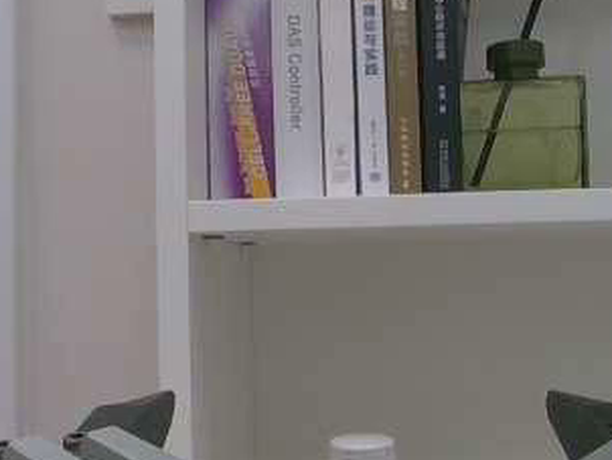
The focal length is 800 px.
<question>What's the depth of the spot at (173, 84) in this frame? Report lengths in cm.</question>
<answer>About 45.5cm.</answer>
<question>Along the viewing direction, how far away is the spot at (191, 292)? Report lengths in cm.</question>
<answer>Looks like 45.5cm.</answer>
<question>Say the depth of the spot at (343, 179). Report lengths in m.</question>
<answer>Its depth is about 0.500m.</answer>
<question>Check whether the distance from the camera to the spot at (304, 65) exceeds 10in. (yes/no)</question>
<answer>yes</answer>
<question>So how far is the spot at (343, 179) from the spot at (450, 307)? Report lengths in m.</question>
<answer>My estimate is 0.223m.</answer>
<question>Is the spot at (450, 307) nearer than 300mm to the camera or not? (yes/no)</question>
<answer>no</answer>
